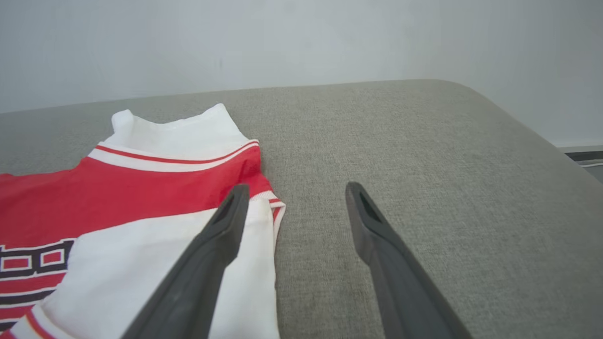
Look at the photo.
[request] between pixel (143, 246) and pixel (125, 90) which is further from camera
[reply] Pixel (125, 90)
[request] between pixel (213, 18) and pixel (468, 271) which is further from camera
[reply] Pixel (213, 18)
[request] between pixel (296, 258) and pixel (233, 13) which is further from camera
[reply] Pixel (233, 13)
[request] How much distance separates the camera from pixel (142, 270)? Round it. Spell it out.
[reply] Six inches
